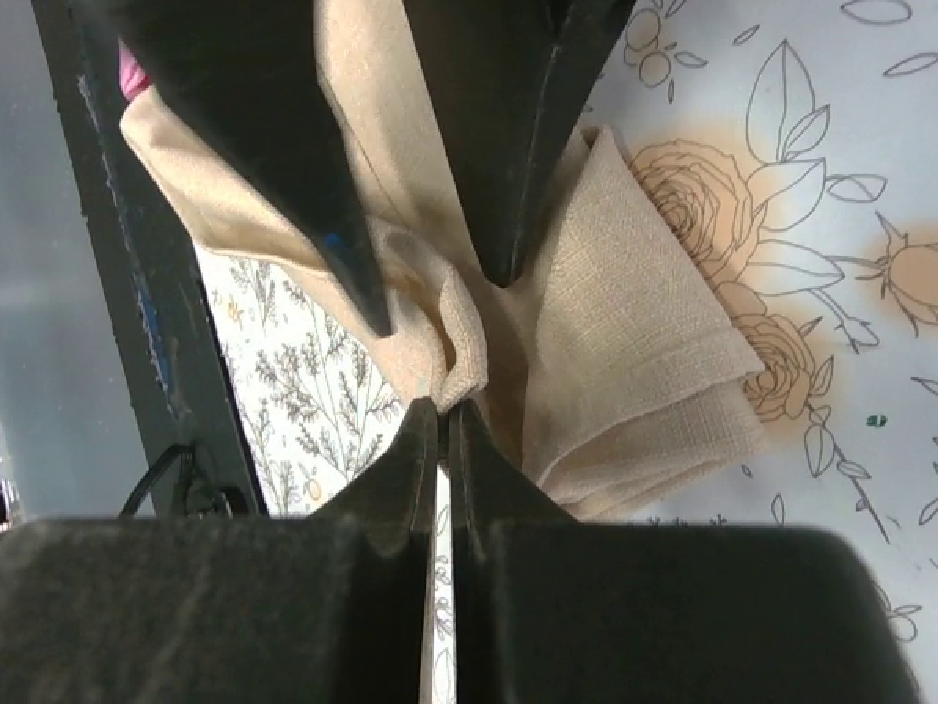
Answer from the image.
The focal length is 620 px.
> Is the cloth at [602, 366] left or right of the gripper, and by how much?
right by 0.035 meters
